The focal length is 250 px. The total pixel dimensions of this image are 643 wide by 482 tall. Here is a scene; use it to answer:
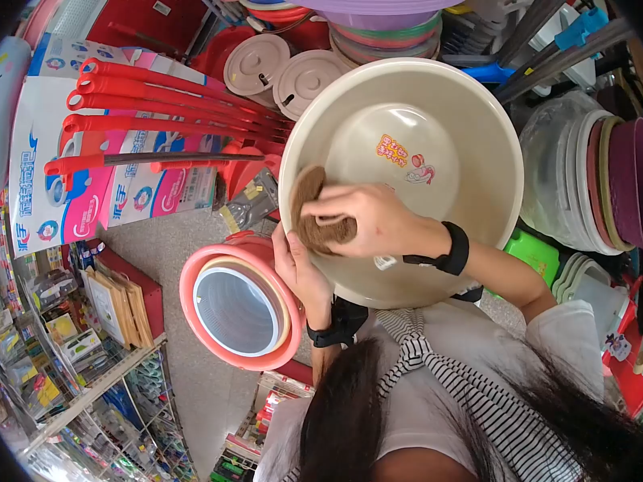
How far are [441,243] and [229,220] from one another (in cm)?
84.7

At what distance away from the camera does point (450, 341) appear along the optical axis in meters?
0.216

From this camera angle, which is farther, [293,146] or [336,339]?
[336,339]

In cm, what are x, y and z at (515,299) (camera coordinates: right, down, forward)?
(25.0, 7.7, 23.8)

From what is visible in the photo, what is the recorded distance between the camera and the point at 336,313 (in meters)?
0.362

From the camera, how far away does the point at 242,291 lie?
746 millimetres

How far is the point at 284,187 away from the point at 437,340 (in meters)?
0.241

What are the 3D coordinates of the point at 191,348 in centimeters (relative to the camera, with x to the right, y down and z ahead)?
(-75.5, 62.9, 119.0)

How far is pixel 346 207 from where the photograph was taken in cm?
24.6

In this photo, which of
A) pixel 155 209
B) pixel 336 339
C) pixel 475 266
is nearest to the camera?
pixel 475 266

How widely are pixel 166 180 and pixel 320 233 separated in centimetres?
59.7

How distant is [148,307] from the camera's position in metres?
1.025

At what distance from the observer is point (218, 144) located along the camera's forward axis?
2.682 feet

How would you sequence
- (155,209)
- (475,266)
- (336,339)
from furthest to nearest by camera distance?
1. (155,209)
2. (336,339)
3. (475,266)

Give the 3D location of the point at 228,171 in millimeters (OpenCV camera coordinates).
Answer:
(-344, -257, 842)

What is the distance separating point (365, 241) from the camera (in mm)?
256

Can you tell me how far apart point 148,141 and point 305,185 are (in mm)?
487

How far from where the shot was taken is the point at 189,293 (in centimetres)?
56.1

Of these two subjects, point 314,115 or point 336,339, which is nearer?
point 314,115

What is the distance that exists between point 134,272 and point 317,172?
1.405m

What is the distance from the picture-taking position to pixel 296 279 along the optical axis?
0.974ft

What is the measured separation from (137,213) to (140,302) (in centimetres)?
62.3
